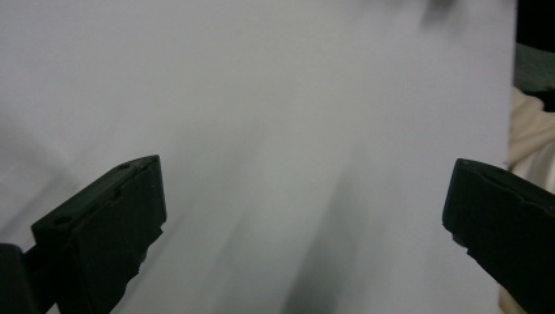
7.2 cm — is point <34, 143> closer than that to the camera? Yes or no? Answer: no
I want to know how far point <284, 59> is from the camera. Roughly is fine. Answer in a sentence. Answer: Point <284, 59> sits about 20 cm away.
does point <183, 158> sit closer to the lens than point <263, 32> does
Yes or no? Answer: yes
Estimate the camera's range to point <326, 121>. Roughly is fine. Tell me briefly. Answer: Maybe 18 cm.
